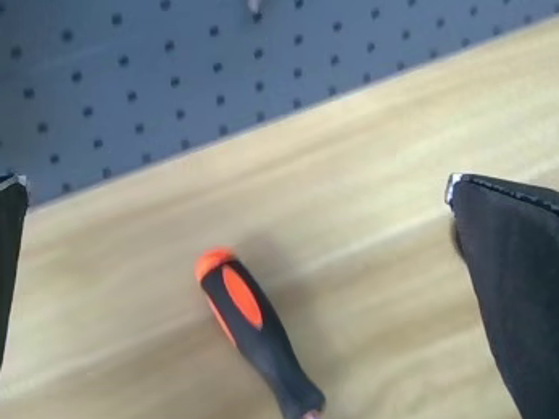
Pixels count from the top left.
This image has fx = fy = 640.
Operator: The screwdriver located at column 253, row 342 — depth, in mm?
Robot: Looks like 294mm.
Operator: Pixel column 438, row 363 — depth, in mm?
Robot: Looks like 312mm.
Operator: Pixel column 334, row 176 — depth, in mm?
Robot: Looks like 368mm.
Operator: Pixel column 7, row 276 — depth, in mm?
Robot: Looks like 90mm.
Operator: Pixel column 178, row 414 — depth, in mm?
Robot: Looks like 293mm.
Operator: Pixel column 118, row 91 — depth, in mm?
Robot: Looks like 342mm.
